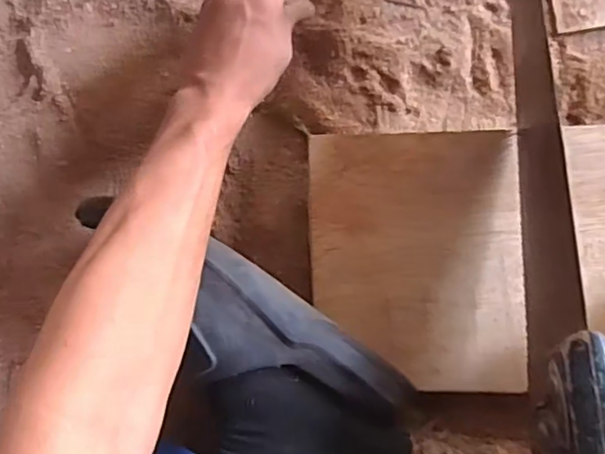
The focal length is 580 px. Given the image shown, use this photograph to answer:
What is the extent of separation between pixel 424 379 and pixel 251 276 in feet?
0.542

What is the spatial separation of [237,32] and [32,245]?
0.867ft

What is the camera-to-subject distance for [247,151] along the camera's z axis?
483mm

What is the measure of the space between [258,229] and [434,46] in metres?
0.212

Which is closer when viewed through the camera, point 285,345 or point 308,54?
point 285,345

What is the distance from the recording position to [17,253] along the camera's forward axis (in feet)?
1.598

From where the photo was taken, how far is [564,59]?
19.87 inches

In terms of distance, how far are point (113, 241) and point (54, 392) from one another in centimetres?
8.8

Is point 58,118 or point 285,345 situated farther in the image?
point 58,118

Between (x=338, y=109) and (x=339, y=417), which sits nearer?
(x=339, y=417)

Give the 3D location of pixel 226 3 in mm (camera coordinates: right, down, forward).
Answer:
(-54, -154, 392)

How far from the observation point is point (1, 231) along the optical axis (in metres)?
0.484

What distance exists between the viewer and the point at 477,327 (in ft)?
1.491

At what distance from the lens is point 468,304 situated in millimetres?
453

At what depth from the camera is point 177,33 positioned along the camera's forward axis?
49.2cm

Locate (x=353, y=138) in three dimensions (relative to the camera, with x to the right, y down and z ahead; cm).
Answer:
(3.5, -6.7, 44.2)

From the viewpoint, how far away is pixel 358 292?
0.445m

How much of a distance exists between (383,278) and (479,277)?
2.70 inches

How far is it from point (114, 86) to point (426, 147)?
0.876ft

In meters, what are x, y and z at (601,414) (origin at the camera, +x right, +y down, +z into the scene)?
(0.138, 0.088, 0.304)

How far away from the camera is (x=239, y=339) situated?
0.371 meters
